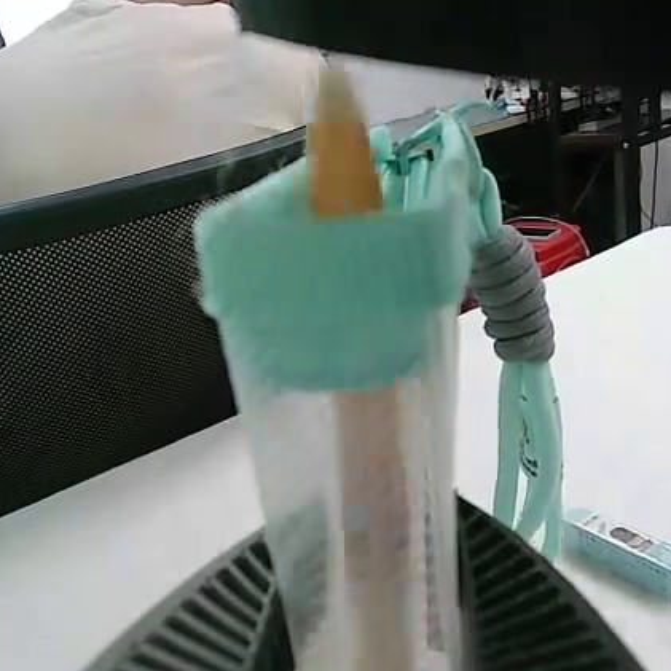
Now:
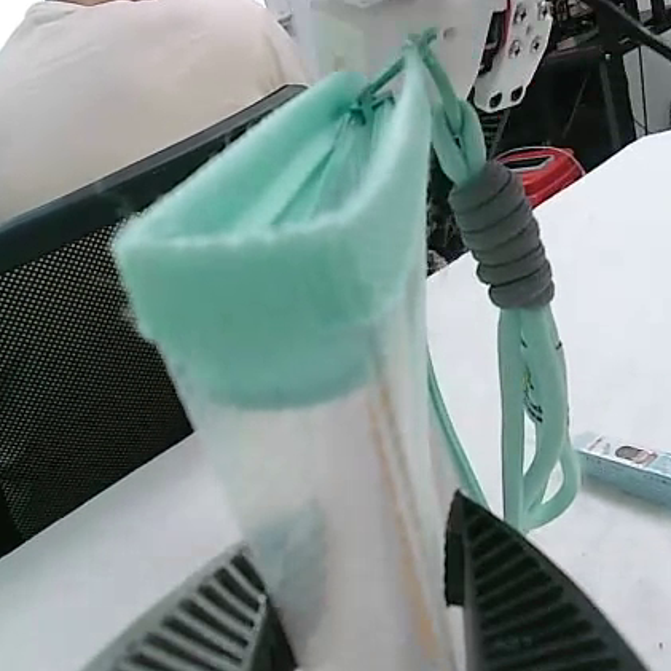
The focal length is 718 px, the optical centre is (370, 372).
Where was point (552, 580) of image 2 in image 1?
on the gripper
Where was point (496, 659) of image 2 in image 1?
on the gripper
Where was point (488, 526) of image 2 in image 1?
on the gripper
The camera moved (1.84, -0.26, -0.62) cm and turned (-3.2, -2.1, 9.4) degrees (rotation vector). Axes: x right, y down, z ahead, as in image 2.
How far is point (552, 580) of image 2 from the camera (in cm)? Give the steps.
Match in image 1: it moves with the camera, so can't triangulate
Depth by eye ≈ 10.4 cm
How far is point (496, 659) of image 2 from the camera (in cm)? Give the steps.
Match in image 1: it moves with the camera, so can't triangulate
Depth by eye ≈ 9.1 cm
